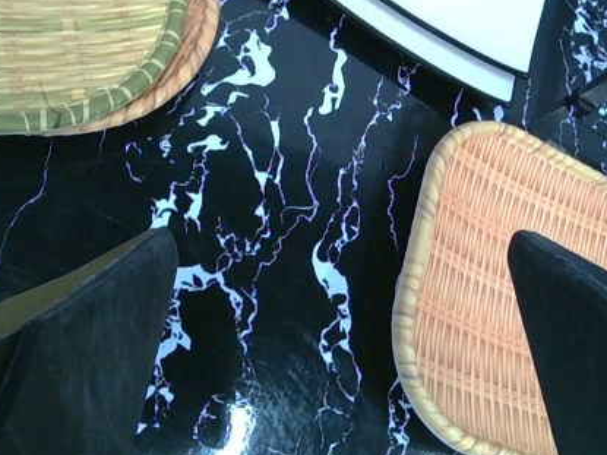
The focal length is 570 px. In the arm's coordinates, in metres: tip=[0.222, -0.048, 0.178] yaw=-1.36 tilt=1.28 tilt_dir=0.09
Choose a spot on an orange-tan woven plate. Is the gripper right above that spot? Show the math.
Orange-tan woven plate: pixel (496, 183)
Spot straight below the gripper: (220, 327)
Offset right in the image ~ 0.161 m
Offset up in the image ~ 0.096 m
Image right, in the arm's axes = (cos(yaw), sin(yaw)) = (cos(-1.36), sin(-1.36)) = (0.209, -0.978)
Image up, in the arm's axes = (-sin(yaw), cos(yaw)) = (0.978, 0.209)
Move = offset right * image right + offset up * image up = 0.161 * (0.209, -0.978) + 0.096 * (0.978, 0.209) = (0.128, -0.137) m
New position = tip + move = (0.222, -0.048) + (0.128, -0.137) = (0.350, -0.185) m
Distance to move = sqrt(0.128**2 + (-0.137)**2) = 0.187 m
Lined up (within 0.02 m)? 0.187 >= 0.02, so no
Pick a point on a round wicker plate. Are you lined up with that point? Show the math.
Round wicker plate: pixel (35, 8)
Spot straight below the gripper: (220, 327)
Offset right in the image ~ -0.115 m
Offset up in the image ~ 0.149 m
Image right, in the arm's axes = (cos(yaw), sin(yaw)) = (cos(-1.36), sin(-1.36)) = (0.209, -0.978)
Image up, in the arm's axes = (-sin(yaw), cos(yaw)) = (0.978, 0.209)
Move = offset right * image right + offset up * image up = -0.115 * (0.209, -0.978) + 0.149 * (0.978, 0.209) = (0.122, 0.144) m
New position = tip + move = (0.222, -0.048) + (0.122, 0.144) = (0.344, 0.096) m
Distance to move = sqrt(0.122**2 + 0.144**2) = 0.189 m
Lined up (within 0.02 m)? 0.189 >= 0.02, so no
